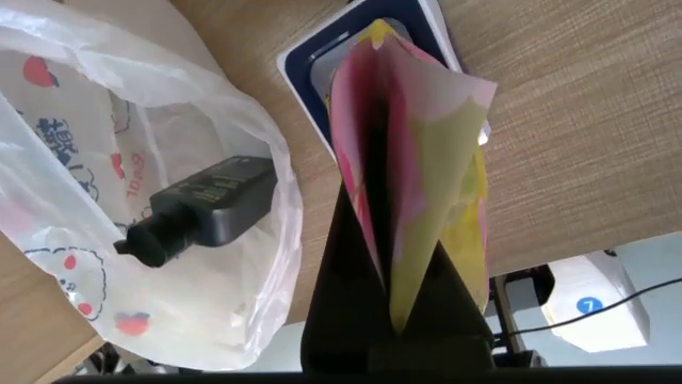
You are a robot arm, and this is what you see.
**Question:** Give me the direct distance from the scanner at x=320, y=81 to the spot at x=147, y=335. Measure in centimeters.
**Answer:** 27.7

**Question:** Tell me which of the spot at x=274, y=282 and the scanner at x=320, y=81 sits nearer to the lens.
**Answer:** scanner at x=320, y=81

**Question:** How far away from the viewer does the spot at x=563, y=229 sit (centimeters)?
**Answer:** 25.1

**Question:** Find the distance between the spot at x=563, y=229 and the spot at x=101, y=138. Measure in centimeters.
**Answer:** 41.2

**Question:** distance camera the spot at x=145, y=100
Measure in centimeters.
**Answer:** 30.0

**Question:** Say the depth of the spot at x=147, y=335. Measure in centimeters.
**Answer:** 31.2

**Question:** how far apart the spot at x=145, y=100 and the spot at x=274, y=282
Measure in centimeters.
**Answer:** 19.4

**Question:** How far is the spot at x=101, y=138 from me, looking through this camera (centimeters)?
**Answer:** 33.4

